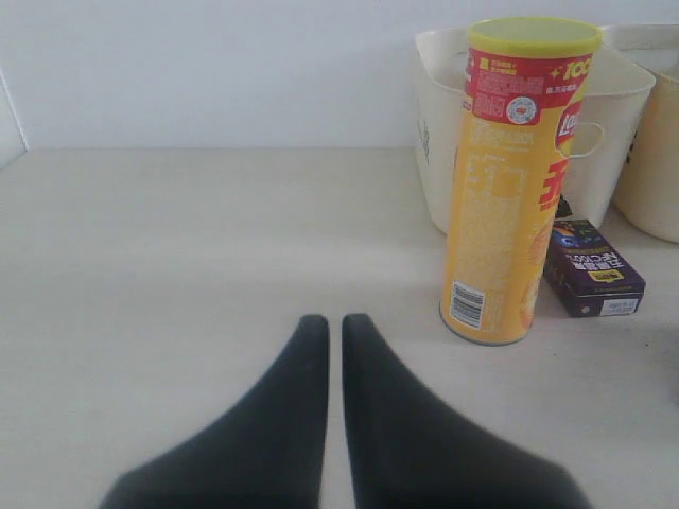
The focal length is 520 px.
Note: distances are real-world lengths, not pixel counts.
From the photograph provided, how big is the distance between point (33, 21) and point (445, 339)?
1.916 feet

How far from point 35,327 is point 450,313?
309 mm

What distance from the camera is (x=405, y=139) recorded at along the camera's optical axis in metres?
0.670

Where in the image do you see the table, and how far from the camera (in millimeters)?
(160, 232), 510 millimeters

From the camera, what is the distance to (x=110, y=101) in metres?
0.658

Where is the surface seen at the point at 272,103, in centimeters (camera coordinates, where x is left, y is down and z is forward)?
(8.1, -15.9, 65.1)

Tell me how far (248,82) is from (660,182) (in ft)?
1.472

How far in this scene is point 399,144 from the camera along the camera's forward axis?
0.674 m

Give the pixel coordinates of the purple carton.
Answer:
[592,282]

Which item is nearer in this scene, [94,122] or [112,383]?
[112,383]

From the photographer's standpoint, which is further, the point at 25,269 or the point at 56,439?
the point at 25,269

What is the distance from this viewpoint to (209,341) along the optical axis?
0.379 meters

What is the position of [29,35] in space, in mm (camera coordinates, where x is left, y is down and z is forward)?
(361, -229, 619)

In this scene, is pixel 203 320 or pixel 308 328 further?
pixel 203 320

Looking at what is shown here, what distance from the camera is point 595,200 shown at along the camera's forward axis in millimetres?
447

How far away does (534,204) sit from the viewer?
0.309 metres

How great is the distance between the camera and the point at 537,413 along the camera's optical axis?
0.319 meters

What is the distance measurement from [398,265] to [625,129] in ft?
0.675

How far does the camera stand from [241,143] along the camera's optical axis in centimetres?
68.2
